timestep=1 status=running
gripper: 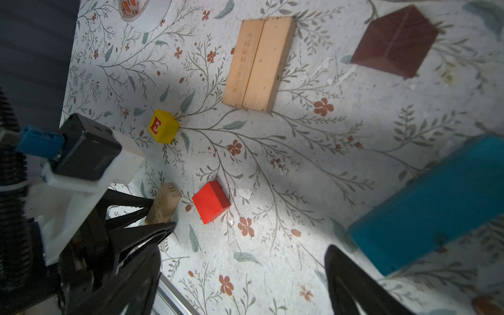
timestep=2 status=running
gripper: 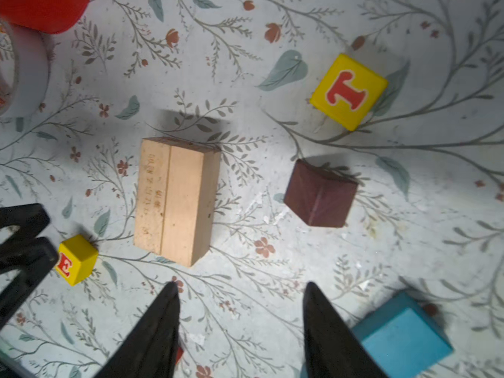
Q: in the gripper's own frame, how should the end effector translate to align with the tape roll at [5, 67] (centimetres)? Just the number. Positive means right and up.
[-24.3, 4.3]

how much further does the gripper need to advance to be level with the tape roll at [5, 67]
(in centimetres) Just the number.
21.4

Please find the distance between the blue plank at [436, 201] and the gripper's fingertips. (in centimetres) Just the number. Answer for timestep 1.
11.5

